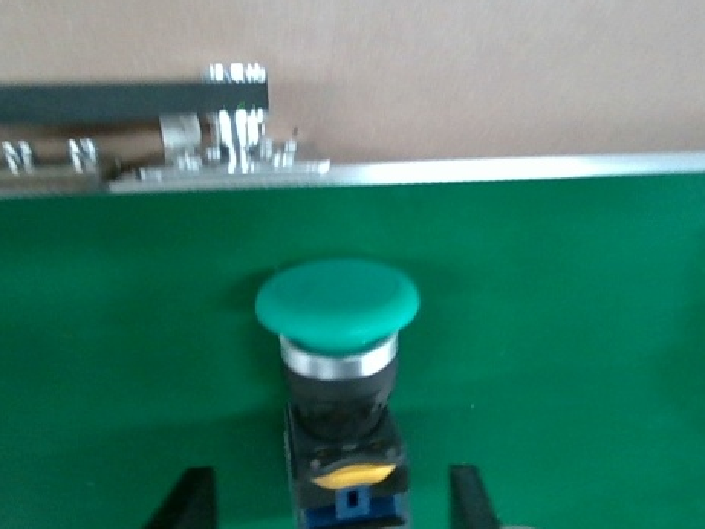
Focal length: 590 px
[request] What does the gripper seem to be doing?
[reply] Reaching for a push button
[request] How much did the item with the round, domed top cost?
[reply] The photo can't show what it cost, so I can't tell.
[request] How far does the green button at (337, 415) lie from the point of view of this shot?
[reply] 146 mm
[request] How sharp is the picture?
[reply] Somewhat blurry and soft
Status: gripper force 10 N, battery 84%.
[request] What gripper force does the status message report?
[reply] The reported gripper force is 10 N.
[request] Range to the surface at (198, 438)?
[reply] 168 mm
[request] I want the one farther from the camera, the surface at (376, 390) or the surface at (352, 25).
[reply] the surface at (352, 25)
